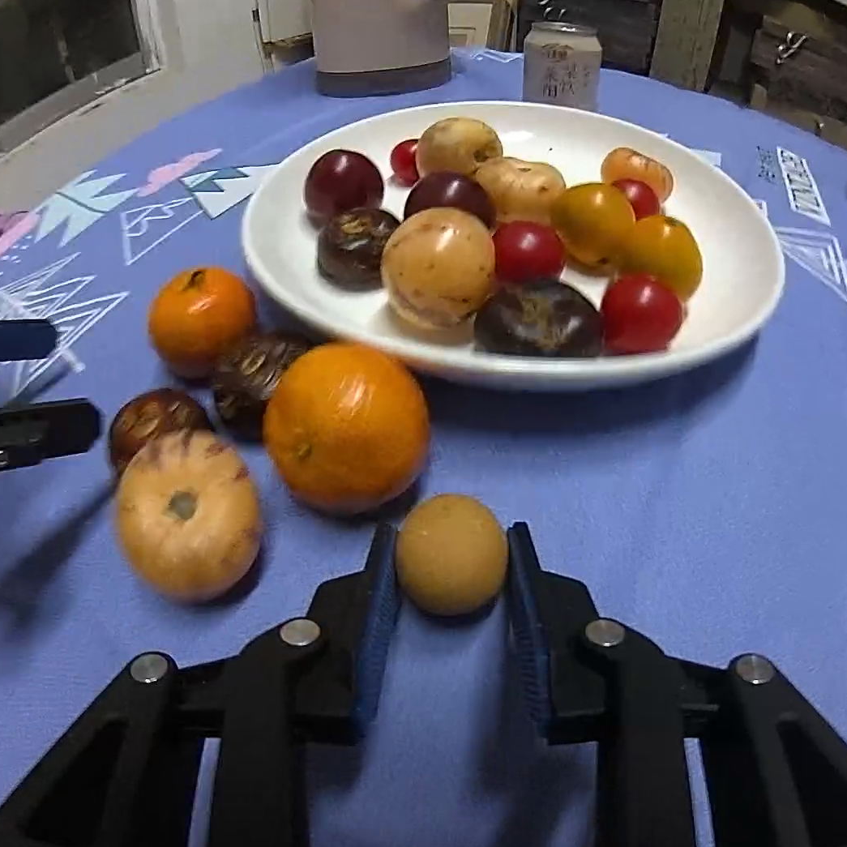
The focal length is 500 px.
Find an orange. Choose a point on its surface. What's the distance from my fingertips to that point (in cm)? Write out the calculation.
Where the fingertips would meet: pixel (453, 553), depth ~ 12.9 cm
Orange: pixel (346, 418), depth ~ 12.1 cm
Ahead = object depth - fingertip depth = 12.1 - 12.9 = -0.8 cm
Right of the fingertips ~ -2.6 cm
Down from the fingertips ~ -3.6 cm
Distance = sqrt(ahead**2 + right**2 + down**2) = sqrt((-0.8)**2 + (-2.6)**2 + (-3.6)**2) = 4.5 cm
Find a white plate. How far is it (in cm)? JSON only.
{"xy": [738, 293], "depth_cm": 18.3}
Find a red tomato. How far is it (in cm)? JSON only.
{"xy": [639, 308], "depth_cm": 15.7}
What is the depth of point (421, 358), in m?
0.14
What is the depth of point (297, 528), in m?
0.15
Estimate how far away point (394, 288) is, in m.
0.17
